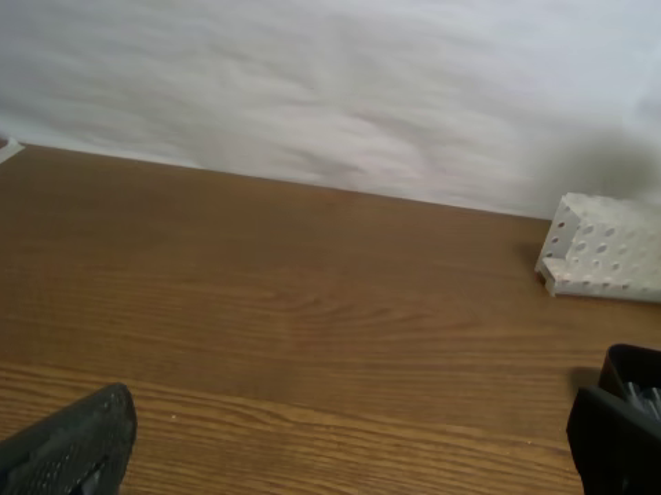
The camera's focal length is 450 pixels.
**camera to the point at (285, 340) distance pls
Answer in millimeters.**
About 359 millimeters from the camera.

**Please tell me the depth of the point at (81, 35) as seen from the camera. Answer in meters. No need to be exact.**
Around 0.56 meters.

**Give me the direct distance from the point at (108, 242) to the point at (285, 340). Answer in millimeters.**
Straight line: 225 millimeters.

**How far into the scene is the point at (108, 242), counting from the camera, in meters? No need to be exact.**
The camera is 0.46 meters from the point at (108, 242).

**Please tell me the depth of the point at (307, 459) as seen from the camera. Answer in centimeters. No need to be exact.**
Roughly 27 centimeters.

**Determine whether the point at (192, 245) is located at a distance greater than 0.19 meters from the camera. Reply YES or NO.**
YES.

